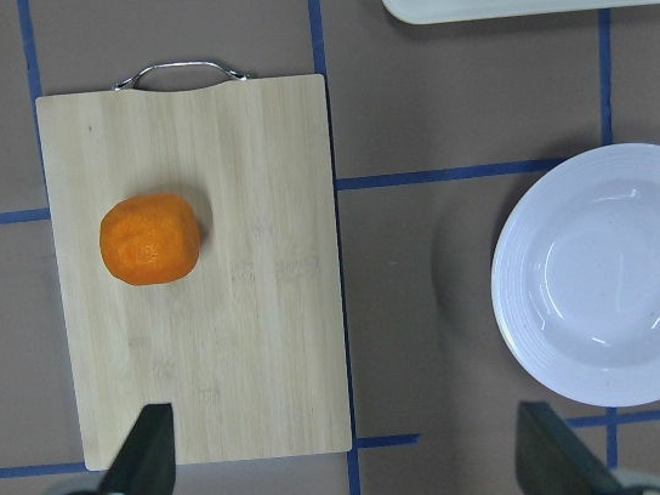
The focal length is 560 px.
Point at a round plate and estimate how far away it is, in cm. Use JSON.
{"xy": [589, 268], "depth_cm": 49.8}
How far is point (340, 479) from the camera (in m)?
0.525
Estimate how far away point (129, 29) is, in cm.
47.2
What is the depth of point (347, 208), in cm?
49.3
